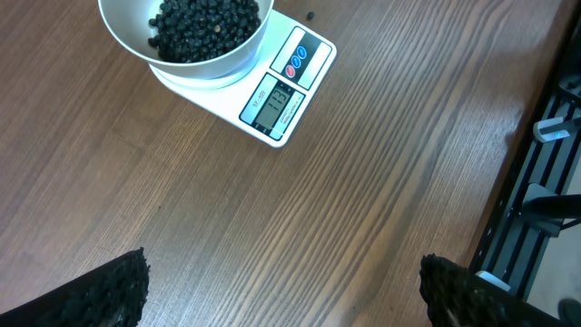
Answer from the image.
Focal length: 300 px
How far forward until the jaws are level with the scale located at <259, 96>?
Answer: It's 27.2 cm.
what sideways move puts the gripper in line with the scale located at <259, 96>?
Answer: 3.8 cm to the left, roughly.
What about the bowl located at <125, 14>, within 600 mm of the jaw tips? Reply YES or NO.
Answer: YES.
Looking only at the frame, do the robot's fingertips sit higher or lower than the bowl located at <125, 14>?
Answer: The robot's fingertips are lower in the frame.
